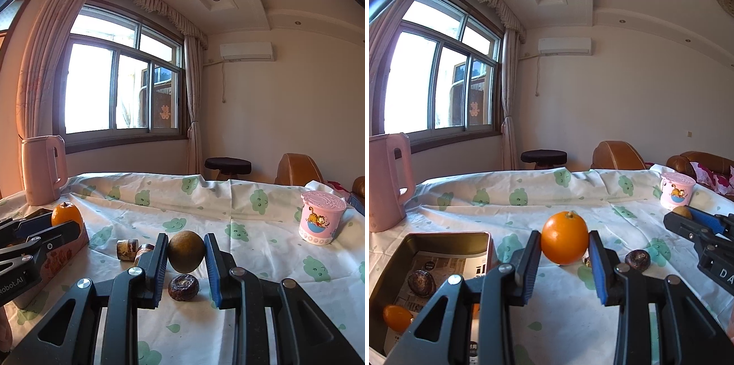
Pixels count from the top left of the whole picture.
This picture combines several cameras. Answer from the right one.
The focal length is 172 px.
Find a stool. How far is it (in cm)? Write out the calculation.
Pixel: (544, 156)
Edge pixels: (520, 159), (566, 159)
Size in the image = 566 - 520 = 46 px
Physical size ≈ 57.5 cm
Depth = focal length * physical size / size in the image = 172 * 57.5 / 46 = 215.0 cm
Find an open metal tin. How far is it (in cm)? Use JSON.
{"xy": [437, 239], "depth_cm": 19.5}
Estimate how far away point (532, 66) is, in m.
2.06
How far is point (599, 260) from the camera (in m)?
0.09
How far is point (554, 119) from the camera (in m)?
2.35
